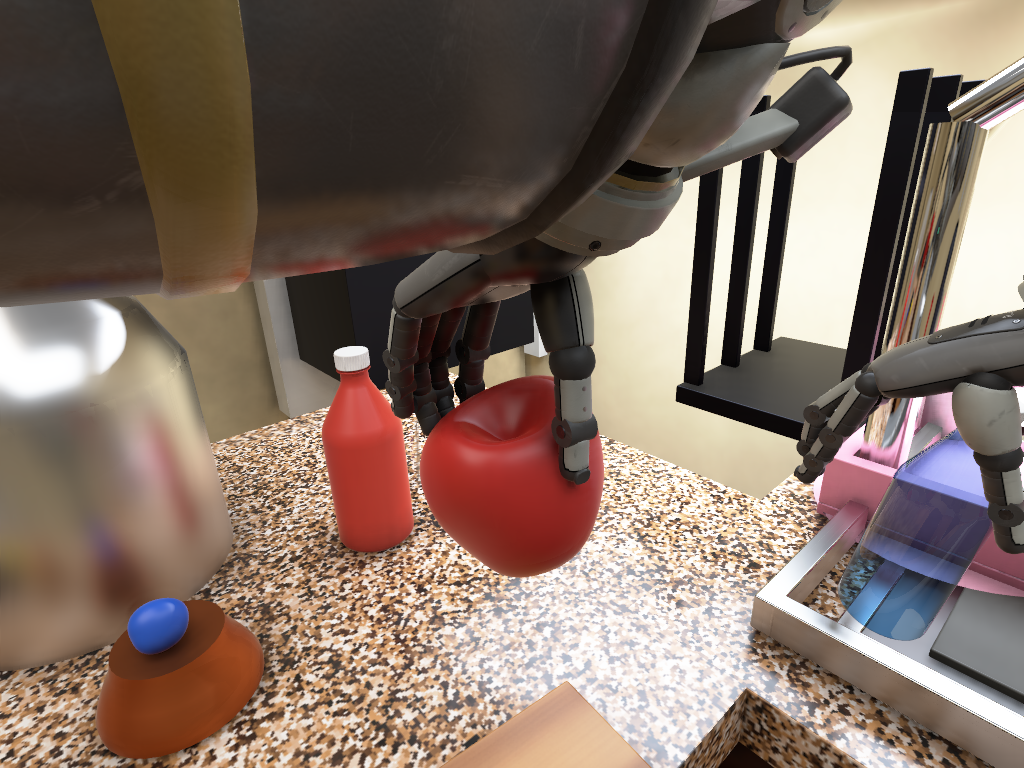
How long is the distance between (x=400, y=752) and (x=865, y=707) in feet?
1.14

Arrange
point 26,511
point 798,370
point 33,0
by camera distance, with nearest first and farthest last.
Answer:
point 33,0, point 26,511, point 798,370

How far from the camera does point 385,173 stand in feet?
0.20

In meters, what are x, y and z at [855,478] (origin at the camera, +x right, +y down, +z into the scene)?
(0.367, 0.101, 0.606)

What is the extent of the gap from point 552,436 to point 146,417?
427mm

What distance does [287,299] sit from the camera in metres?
1.39

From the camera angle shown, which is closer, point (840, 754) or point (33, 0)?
point (33, 0)

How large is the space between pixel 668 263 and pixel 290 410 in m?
1.08

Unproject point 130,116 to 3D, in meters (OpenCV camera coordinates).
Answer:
(-0.029, -0.020, 0.043)

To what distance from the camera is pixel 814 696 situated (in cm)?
43.9

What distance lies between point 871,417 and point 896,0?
0.91m

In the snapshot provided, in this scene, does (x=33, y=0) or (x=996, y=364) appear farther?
(x=996, y=364)

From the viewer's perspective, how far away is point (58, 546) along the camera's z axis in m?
0.47

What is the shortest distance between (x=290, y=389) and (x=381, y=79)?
1.50 m

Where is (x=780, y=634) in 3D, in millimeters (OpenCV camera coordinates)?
(227, 212, 481)

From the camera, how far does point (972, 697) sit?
0.39 meters

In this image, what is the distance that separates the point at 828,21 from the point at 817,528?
3.440 ft

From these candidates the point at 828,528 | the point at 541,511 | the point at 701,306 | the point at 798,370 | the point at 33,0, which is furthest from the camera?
the point at 798,370

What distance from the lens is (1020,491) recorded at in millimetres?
276

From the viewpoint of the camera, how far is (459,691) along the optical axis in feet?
1.49

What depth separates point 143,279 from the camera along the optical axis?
63 millimetres

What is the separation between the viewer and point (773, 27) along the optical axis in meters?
0.13

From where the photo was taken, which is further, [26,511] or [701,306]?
[701,306]
